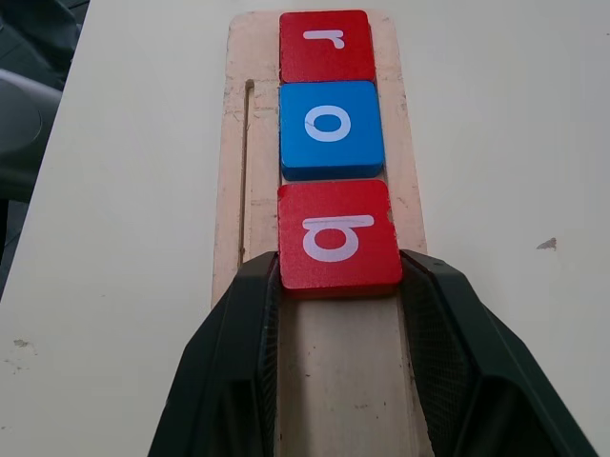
Compare the point at (x=506, y=346) with the point at (x=306, y=265): which one is closer to the camera? -> point at (x=506, y=346)
What's the range from the camera to the point at (x=282, y=426) (cm)? Just the number. -> 10
What distance is the point at (x=376, y=203) from the camera at (cm)? Just the number. -> 10
